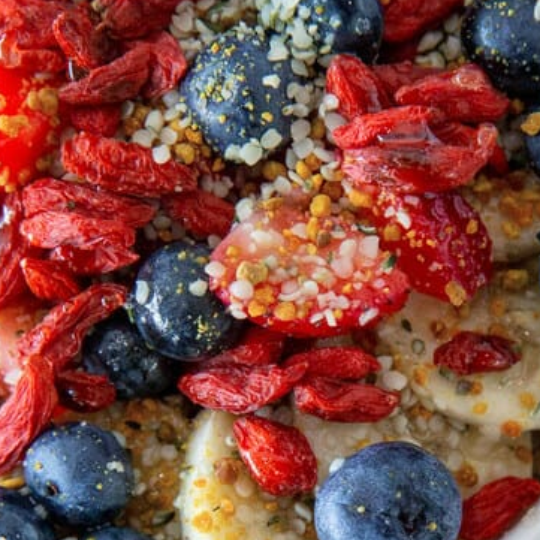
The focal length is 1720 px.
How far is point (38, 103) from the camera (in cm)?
18.5
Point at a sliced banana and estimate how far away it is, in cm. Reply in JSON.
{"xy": [530, 382], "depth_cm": 18.8}
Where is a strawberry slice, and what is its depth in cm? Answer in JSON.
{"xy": [307, 270], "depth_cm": 18.0}
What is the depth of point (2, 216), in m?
0.187
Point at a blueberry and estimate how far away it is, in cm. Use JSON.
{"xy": [388, 513], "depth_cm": 17.5}
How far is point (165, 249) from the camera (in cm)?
18.2
